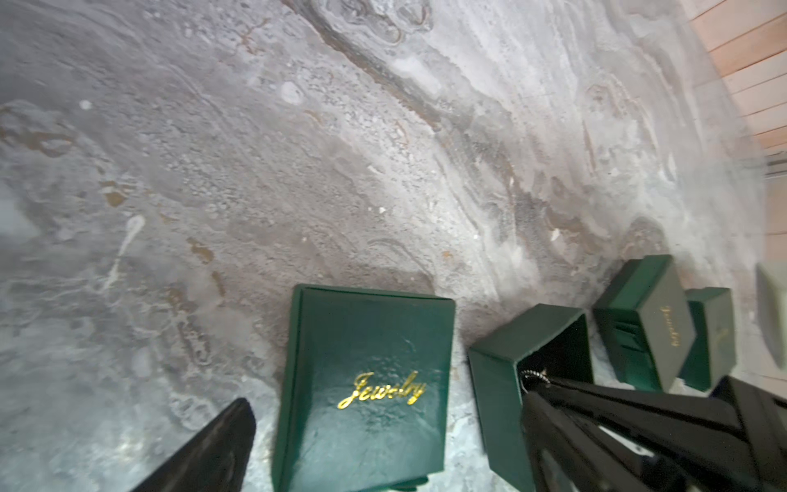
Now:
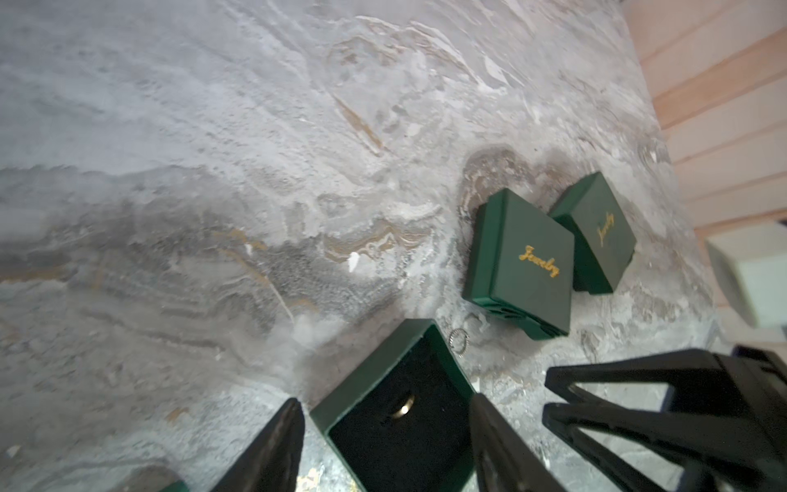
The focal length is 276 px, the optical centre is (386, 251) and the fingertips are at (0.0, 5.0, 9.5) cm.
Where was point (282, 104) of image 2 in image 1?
[557, 103]
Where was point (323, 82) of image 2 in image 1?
[580, 104]
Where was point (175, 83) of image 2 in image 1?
[516, 53]
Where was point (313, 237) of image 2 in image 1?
[542, 201]
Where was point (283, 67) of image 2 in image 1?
[565, 80]
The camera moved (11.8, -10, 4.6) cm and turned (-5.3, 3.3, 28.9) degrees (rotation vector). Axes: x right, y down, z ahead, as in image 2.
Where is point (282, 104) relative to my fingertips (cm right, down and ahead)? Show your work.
Same point in image 1: (557, 103)
Lens distortion: small
With the camera's turn undone = (557, 103) rotated by (5.3, -3.3, -28.9) degrees = (445, 9)
Disparity in x = 445 - 282 = 163 px
Pixels from centre = 445 - 386 = 59 px
Depth = (focal length × move right - pixels from centre × move ahead) / disparity = (276 × 11.8 - 59 × 4.6) / 163 = (3256.8 - 271.4) / 163 = 2985.4 / 163 = 18.3 cm
Right of the camera ≈ -6.9 cm
Down from the camera ≈ -9.1 cm
From the fingertips = (right, down, depth) - fingertips = (-6.9, -9.1, 18.3) - (0.0, 5.0, 9.5) = (-6.9, -14.1, 8.8) cm
If I closed now, would that point be between the fingertips? no
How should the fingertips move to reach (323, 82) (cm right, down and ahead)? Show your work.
Same point in image 1: (580, 104)
Lens distortion: small
With the camera's turn undone = (580, 104) rotated by (5.3, -3.3, -28.9) degrees = (467, -1)
Disparity in x = 467 - 323 = 144 px
Pixels from centre = 467 - 386 = 81 px
Depth = (focal length × move right - pixels from centre × move ahead) / disparity = (276 × 11.8 - 81 × 4.6) / 144 = (3256.8 - 372.6) / 144 = 2884.2 / 144 = 20.0 cm
Right of the camera ≈ -4.6 cm
Down from the camera ≈ -11.5 cm
From the fingertips = (right, down, depth) - fingertips = (-4.6, -11.5, 20.0) - (0.0, 5.0, 9.5) = (-4.6, -16.5, 10.5) cm
If I closed now, would that point be between the fingertips? no
